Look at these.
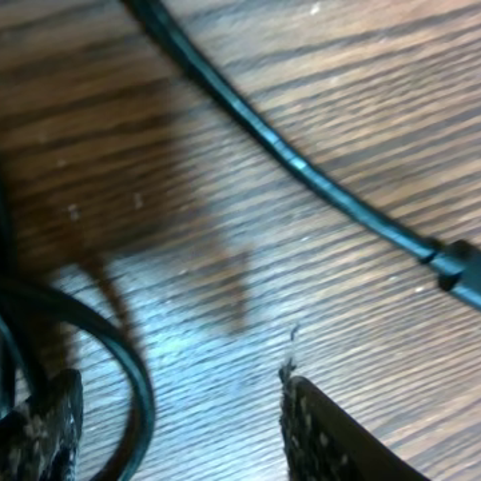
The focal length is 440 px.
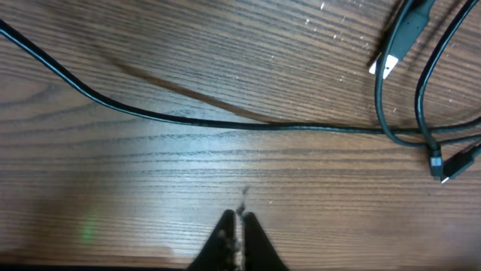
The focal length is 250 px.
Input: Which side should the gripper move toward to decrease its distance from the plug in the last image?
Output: right
